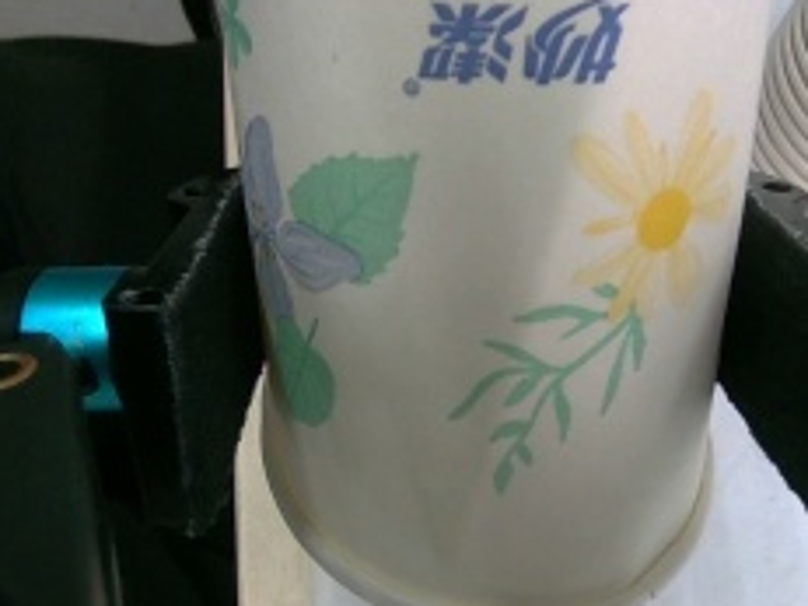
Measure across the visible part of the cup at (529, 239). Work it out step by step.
Real size ≈ 5.3 cm
Opposite edges: (253, 239), (736, 239)
Apparent size = 736 - 253 = 483 px
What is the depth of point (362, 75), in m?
0.07
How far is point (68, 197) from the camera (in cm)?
32.4
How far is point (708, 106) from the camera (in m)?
0.07
